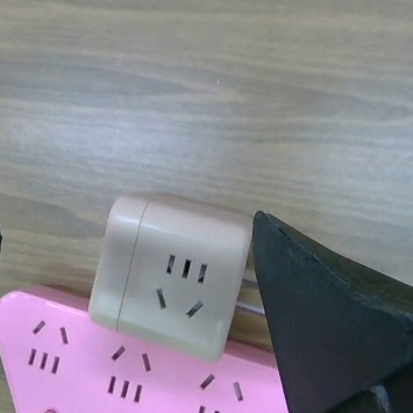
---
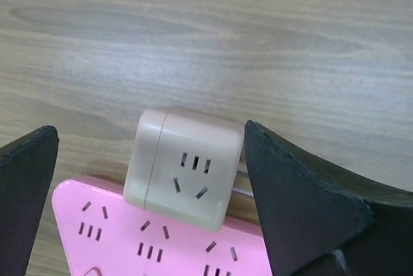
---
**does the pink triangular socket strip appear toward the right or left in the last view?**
left

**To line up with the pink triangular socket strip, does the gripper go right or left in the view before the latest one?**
left

